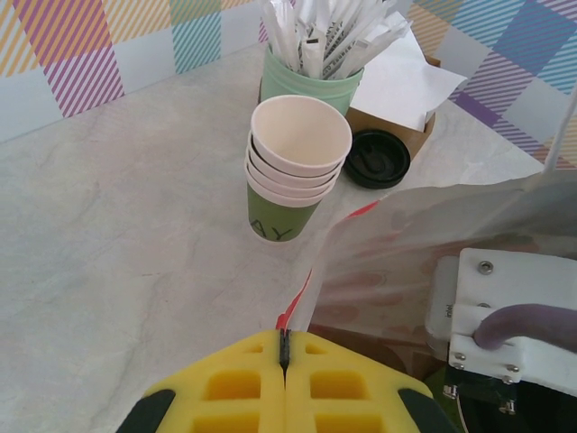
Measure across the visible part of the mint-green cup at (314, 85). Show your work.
Physical size ≈ 10.0 cm
Edges: (263, 74), (353, 95)
Apparent size = √((353 - 263)² + (95 - 74)²) = 92 px
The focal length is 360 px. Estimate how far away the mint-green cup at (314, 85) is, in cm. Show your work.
Depth = focal length · physical size / apparent size = 360 · 10.0 / 92 = 39.1 cm
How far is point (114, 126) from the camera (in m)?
0.472
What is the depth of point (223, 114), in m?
0.520
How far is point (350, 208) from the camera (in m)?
0.466
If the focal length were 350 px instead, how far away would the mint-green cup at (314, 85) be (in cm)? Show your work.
Depth = focal length · physical size / apparent size = 350 · 10.0 / 92 = 38.0 cm
